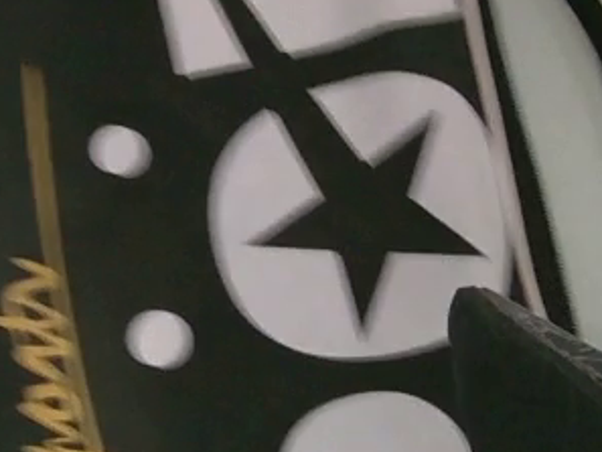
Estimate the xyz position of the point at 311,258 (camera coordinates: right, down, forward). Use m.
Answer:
(0.002, 0.011, 0.291)

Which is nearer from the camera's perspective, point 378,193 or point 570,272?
point 378,193

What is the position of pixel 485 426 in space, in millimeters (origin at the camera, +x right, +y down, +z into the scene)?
(26, 29, 132)

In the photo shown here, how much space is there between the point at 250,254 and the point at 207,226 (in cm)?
1.7

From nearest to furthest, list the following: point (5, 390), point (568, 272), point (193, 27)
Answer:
point (5, 390) → point (193, 27) → point (568, 272)

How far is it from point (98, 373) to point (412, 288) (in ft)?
0.347

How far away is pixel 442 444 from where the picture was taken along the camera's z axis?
0.953 ft

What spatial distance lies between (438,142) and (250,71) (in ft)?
0.221

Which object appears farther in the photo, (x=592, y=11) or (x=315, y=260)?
(x=592, y=11)

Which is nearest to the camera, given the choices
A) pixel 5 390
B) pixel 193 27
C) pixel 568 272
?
pixel 5 390

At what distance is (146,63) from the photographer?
0.285 m

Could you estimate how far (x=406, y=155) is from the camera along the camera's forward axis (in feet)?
0.973

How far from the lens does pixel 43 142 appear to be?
0.275 m

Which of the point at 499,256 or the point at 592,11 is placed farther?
the point at 592,11

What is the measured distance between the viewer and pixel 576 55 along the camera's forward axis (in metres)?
0.324

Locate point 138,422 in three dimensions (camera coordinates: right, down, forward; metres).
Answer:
(-0.052, 0.063, 0.276)

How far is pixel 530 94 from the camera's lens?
319 mm

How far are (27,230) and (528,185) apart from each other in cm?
16.9

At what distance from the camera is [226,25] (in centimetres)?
29.1

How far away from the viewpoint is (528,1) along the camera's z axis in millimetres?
322

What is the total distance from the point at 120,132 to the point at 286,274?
0.072m

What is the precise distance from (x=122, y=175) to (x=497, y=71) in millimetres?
134

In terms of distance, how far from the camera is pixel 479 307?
136mm
